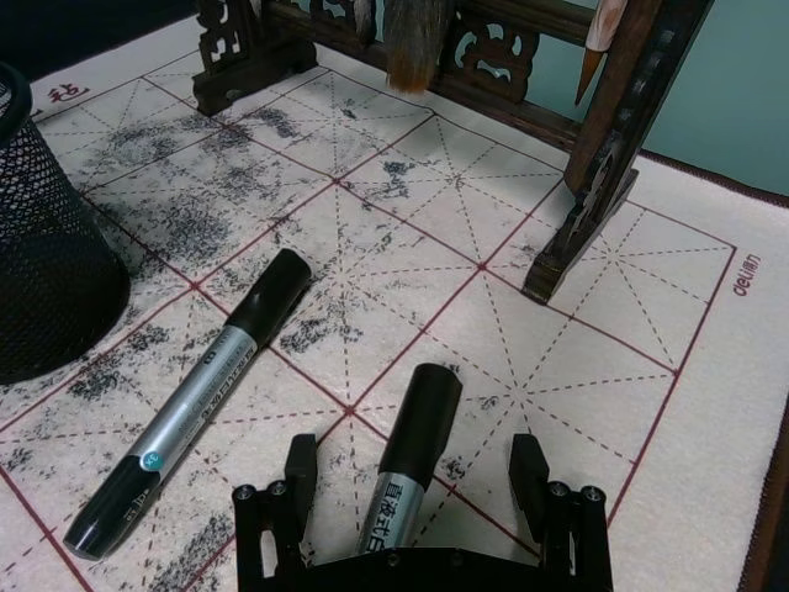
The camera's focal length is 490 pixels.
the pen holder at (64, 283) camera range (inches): 7.4
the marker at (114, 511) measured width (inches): 0.7
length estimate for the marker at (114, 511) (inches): 5.3
